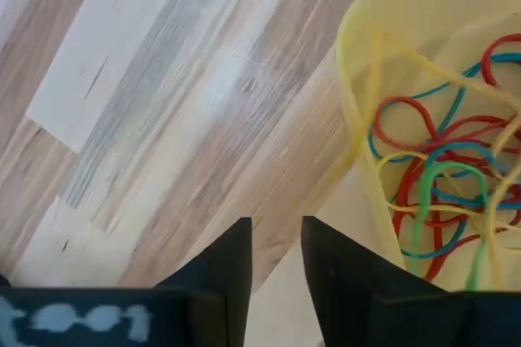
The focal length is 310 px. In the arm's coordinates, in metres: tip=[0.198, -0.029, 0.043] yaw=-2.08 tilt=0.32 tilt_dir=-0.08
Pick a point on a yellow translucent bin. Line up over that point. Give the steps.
Yellow translucent bin: at (449, 29)
Going straight down, the gripper lands at: (285, 205)
Offset right in the image ≈ 0.078 m
Offset up in the image ≈ 0.087 m
Image right, in the arm's axes = (cos(yaw), sin(yaw)) = (cos(-2.08), sin(-2.08)) = (-0.487, -0.873)
Image up, in the arm's axes = (-sin(yaw), cos(yaw)) = (0.873, -0.487)
Move = offset right * image right + offset up * image up = 0.078 * (-0.487, -0.873) + 0.087 * (0.873, -0.487) = (0.038, -0.110) m
New position = tip + move = (0.198, -0.029) + (0.038, -0.110) = (0.236, -0.139) m
Distance to move = sqrt(0.038^2 + (-0.110)^2) = 0.116 m
Lined up already (within 0.02 m)? 0.116 >= 0.02, so no
